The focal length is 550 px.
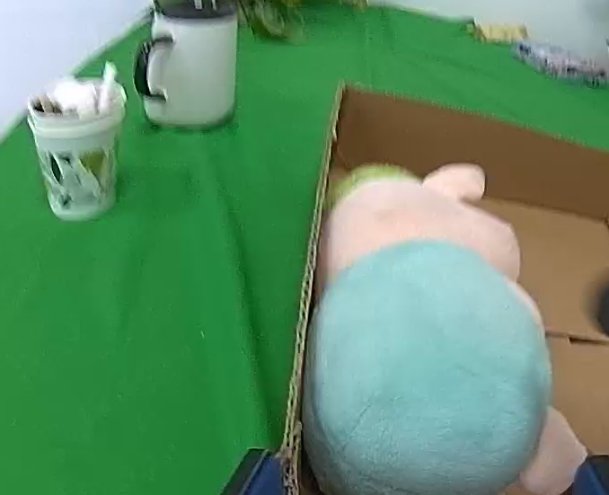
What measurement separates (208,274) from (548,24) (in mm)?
1041

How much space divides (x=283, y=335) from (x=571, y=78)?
0.826 m

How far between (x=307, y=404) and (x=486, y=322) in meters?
0.068

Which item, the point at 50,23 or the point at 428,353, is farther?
the point at 50,23

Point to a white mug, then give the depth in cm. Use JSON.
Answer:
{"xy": [190, 70], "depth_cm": 45.6}

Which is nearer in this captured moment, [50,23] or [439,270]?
[439,270]

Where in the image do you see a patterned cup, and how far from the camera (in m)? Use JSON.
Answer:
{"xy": [78, 160], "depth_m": 0.341}

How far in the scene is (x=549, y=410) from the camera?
173 mm

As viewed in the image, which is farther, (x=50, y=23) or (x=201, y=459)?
(x=50, y=23)

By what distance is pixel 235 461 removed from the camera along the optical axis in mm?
238

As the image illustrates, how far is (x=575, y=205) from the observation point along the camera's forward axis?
44.4cm

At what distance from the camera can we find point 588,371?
0.302 m

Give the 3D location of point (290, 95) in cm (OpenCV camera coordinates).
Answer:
(-1.9, -16.3, 58.2)

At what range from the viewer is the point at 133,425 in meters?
0.248

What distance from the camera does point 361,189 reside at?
26.6 centimetres

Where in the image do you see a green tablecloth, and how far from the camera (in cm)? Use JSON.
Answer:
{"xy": [65, 411], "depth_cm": 24.8}

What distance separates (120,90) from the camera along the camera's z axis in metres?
0.358

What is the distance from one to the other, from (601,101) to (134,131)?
738mm

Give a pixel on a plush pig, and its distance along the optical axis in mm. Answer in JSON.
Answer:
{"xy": [424, 384], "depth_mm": 164}

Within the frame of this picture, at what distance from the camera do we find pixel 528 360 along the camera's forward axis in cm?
17.1

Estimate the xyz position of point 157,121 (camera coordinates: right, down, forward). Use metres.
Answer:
(-0.135, -0.113, 0.480)
